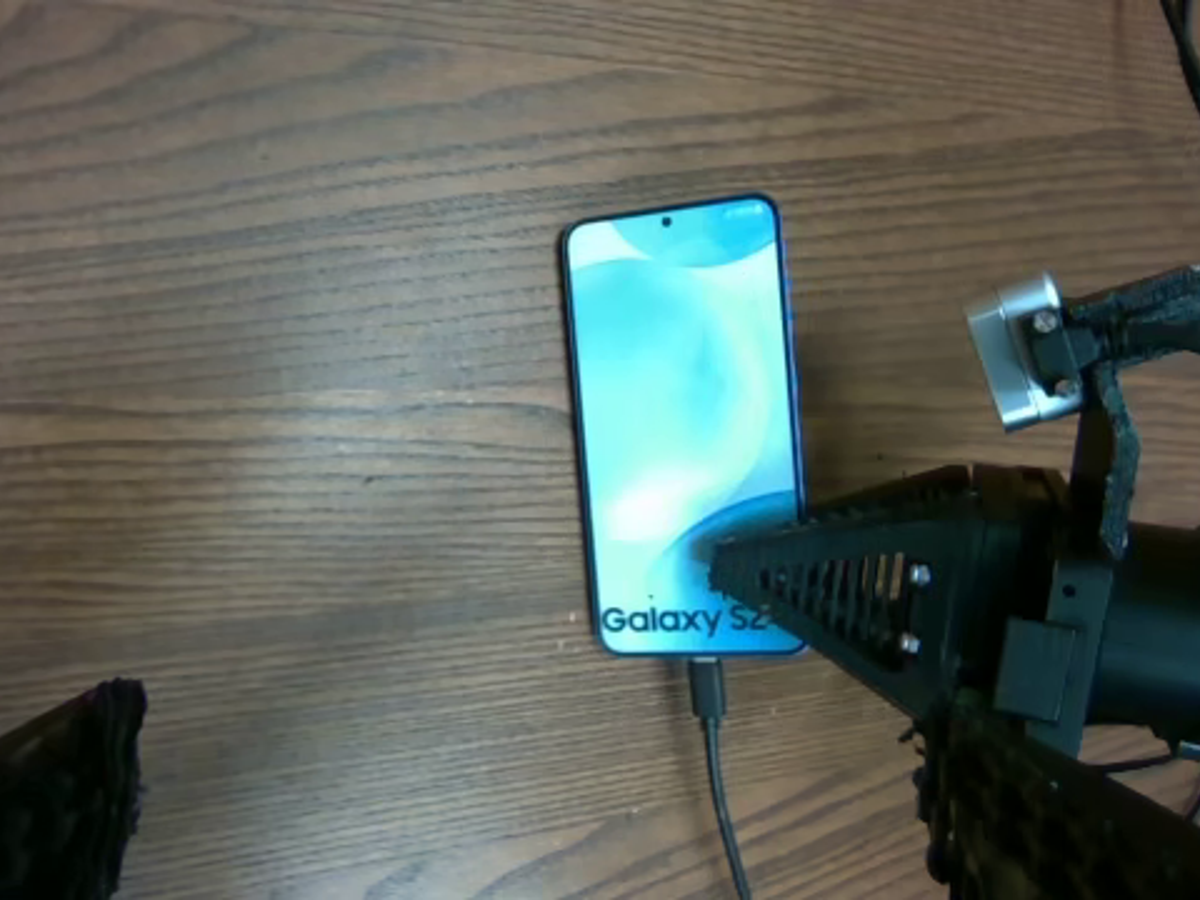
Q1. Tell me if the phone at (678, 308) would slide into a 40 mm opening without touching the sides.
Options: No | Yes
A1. No

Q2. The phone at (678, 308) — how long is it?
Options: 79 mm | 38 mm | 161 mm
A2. 161 mm

